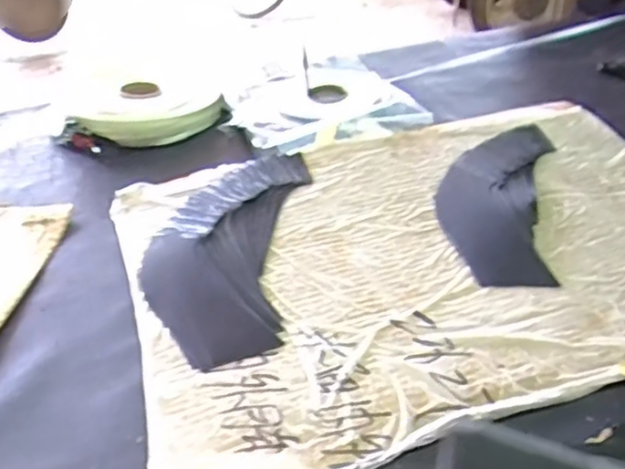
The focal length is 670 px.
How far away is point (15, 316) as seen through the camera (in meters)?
0.506

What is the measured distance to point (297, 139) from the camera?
66.3 cm

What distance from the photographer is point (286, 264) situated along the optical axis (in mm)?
522

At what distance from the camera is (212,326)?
46.8 cm

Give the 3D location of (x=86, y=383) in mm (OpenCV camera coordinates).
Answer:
(-149, 98, 441)

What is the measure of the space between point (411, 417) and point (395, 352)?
5.3 cm

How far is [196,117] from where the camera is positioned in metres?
0.734

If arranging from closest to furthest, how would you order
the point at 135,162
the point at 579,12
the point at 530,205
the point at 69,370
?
the point at 69,370 → the point at 530,205 → the point at 135,162 → the point at 579,12

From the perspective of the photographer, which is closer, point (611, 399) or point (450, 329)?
point (611, 399)

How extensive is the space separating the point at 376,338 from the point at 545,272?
0.149 meters

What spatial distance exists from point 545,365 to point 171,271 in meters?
0.276

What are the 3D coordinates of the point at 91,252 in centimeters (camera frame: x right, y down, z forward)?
(-18.8, 1.5, 57.0)

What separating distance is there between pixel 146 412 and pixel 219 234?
165 mm

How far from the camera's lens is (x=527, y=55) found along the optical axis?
87.2 centimetres

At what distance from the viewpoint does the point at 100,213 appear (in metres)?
0.626

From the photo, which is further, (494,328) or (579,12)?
(579,12)

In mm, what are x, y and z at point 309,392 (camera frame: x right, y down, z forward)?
(-2, 99, 420)

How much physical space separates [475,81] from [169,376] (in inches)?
21.95

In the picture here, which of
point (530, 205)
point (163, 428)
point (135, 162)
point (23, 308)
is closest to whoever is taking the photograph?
point (163, 428)

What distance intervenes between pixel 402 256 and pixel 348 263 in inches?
1.76

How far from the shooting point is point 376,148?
0.657 metres

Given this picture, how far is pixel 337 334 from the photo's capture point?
0.461 m

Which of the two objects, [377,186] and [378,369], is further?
[377,186]
